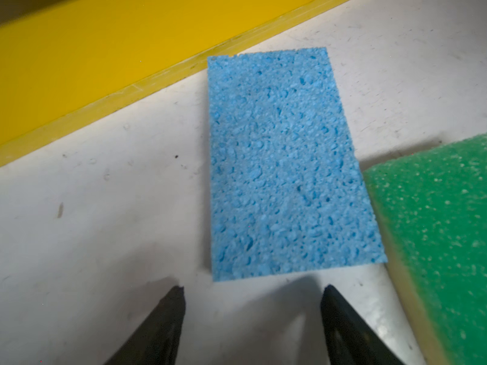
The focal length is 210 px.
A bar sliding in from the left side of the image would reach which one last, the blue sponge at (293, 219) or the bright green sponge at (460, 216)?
The bright green sponge.
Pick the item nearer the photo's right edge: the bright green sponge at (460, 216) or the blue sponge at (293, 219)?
The bright green sponge.
